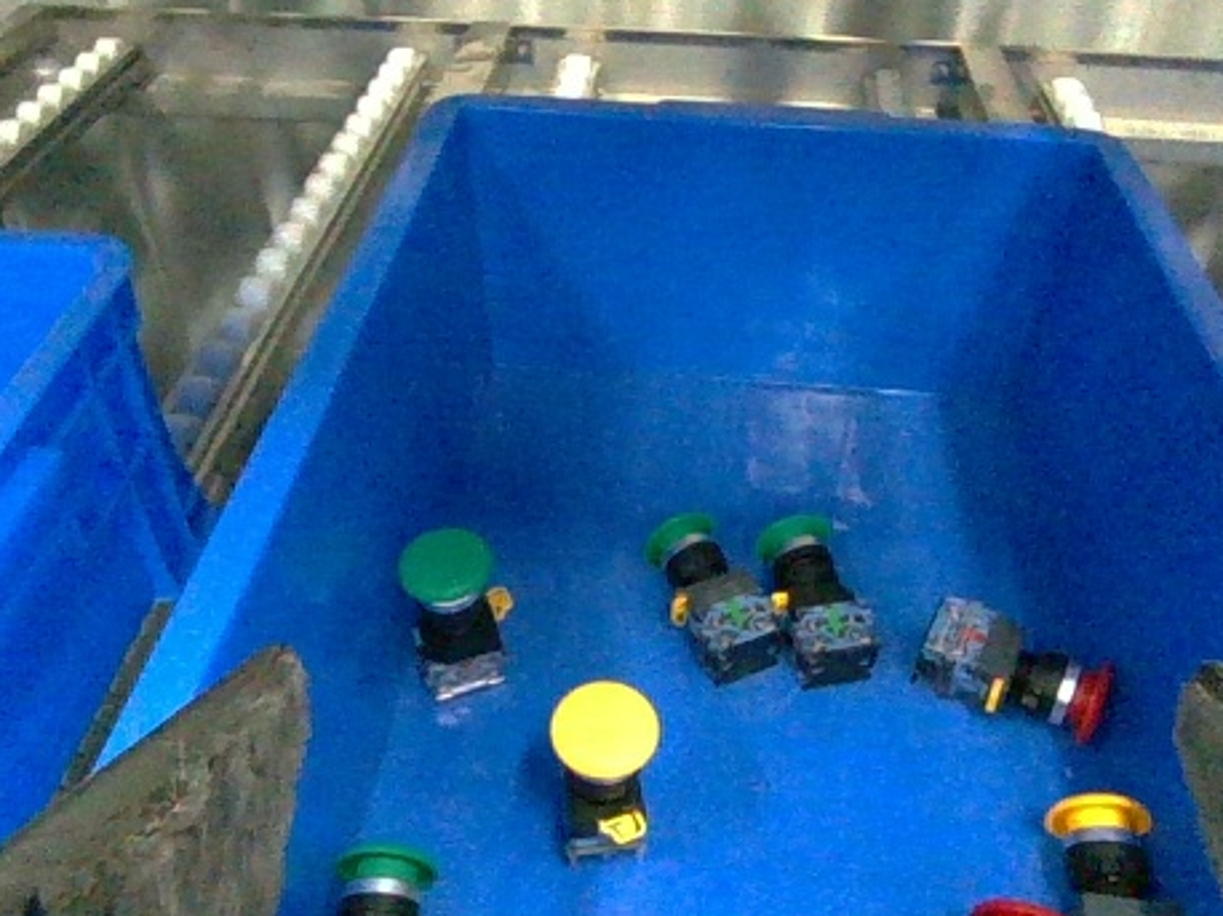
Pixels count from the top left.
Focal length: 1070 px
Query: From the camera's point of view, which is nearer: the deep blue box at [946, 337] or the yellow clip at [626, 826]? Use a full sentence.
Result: Depth-wise, of the deep blue box at [946, 337] and the yellow clip at [626, 826], the nearer is the yellow clip.
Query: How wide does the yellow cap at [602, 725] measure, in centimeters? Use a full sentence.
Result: The yellow cap at [602, 725] is roughly 3.9 centimetres across.
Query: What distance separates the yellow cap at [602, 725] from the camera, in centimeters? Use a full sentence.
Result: Measured from the camera, the yellow cap at [602, 725] is 39.2 centimetres away.
